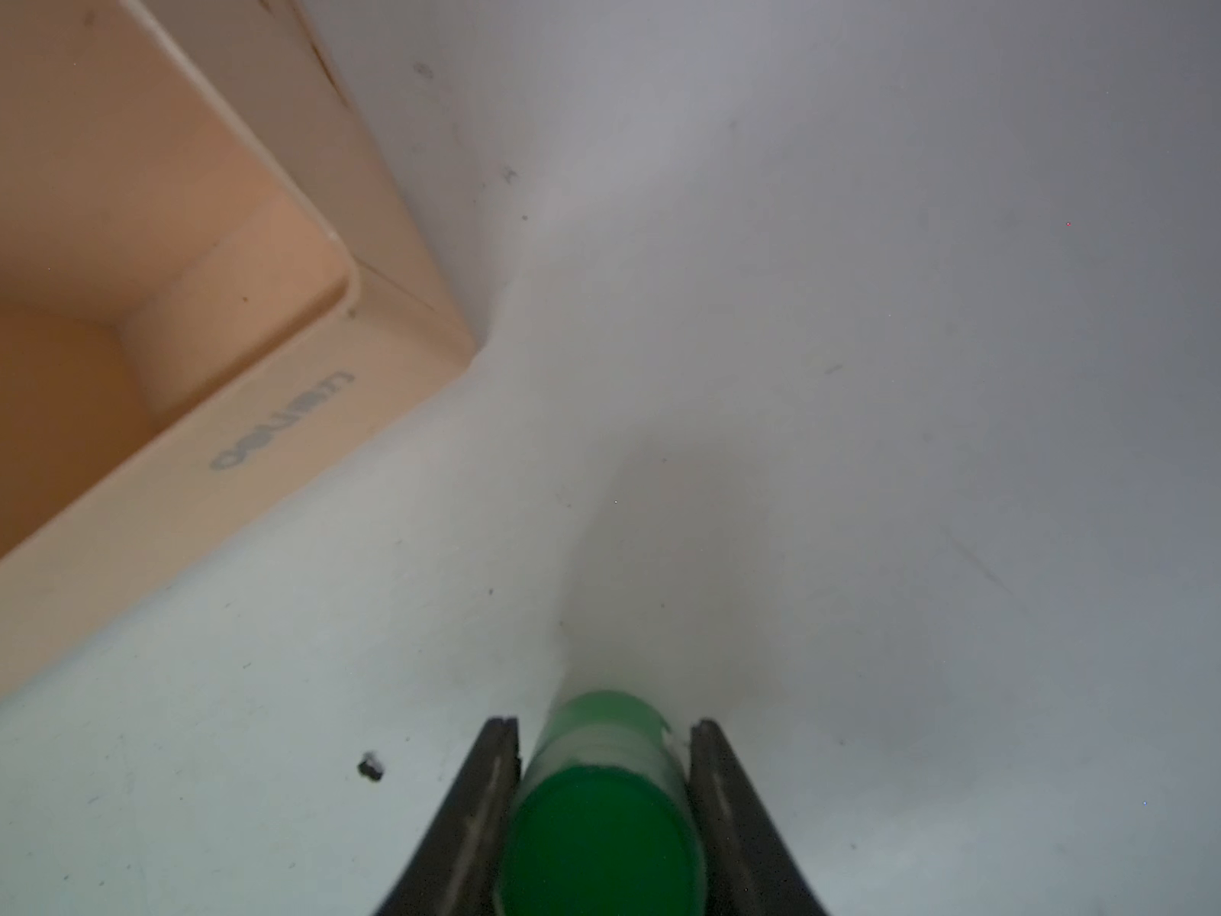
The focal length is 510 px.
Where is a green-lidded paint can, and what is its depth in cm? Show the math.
Position in the image: (604, 853)
Endpoints: (514, 803), (687, 803)
Span in pixels = 687 - 514 = 173 px
Physical span ≈ 2.5 cm
Depth = focal length × physical span / span in pixels = 510 × 2.5 / 173 = 7.4 cm
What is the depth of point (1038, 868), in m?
0.095
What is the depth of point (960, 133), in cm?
10.3
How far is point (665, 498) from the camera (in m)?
0.110
